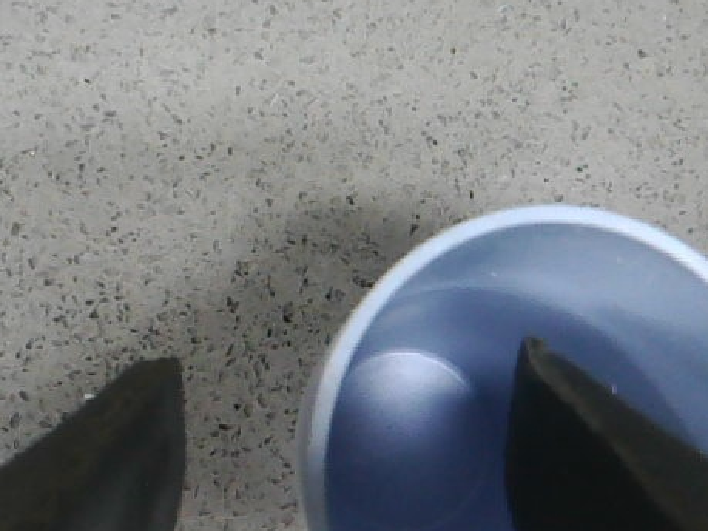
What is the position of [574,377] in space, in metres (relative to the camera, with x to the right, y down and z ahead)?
(0.030, 0.015, 0.105)

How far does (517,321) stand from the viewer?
17.4 centimetres

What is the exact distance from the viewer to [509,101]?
23.7 cm

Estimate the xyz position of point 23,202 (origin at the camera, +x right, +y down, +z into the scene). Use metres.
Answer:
(-0.090, -0.017, 0.205)

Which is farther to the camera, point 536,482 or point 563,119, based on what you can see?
point 563,119

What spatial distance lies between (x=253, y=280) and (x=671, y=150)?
140 mm

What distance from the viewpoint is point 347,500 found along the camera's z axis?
20.3cm

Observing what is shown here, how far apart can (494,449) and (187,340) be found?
0.090 metres

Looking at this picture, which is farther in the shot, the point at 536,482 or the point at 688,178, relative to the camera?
the point at 688,178

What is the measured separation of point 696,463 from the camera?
0.275 ft

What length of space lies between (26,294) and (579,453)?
156 millimetres

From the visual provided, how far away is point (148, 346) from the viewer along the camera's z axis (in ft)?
0.669

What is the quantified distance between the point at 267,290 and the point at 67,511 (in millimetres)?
134

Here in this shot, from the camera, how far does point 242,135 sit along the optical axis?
220 mm

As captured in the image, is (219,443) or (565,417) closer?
(565,417)

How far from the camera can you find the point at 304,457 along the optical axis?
10.7 cm

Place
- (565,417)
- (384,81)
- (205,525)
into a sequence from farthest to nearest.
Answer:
(384,81) → (205,525) → (565,417)

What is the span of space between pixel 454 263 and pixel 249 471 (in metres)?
0.099

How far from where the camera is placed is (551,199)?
23.3 centimetres

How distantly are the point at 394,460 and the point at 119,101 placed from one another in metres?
0.127

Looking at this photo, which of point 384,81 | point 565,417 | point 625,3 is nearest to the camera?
point 565,417

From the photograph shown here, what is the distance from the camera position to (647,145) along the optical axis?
0.242 meters

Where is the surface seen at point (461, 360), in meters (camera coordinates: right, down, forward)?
(0.029, 0.026, 0.208)
